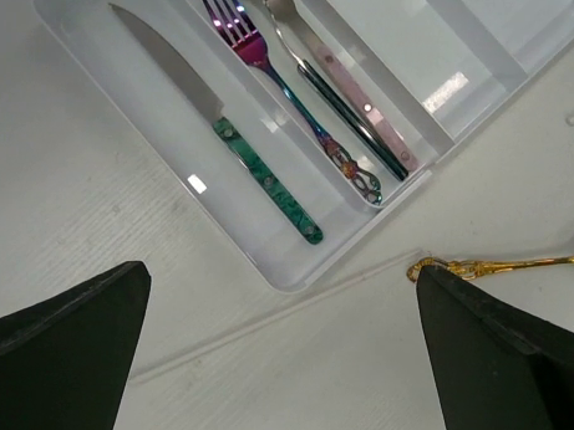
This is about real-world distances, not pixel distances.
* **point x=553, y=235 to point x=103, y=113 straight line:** 35.5 centimeters.
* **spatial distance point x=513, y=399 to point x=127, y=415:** 31.5 centimeters.
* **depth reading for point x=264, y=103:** 36.3 centimeters.
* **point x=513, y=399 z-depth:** 8.4 centimeters.
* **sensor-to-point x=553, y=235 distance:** 37.4 centimeters.
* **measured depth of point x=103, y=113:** 35.9 centimeters.
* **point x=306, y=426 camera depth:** 34.7 centimeters.
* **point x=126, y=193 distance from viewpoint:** 35.4 centimeters.
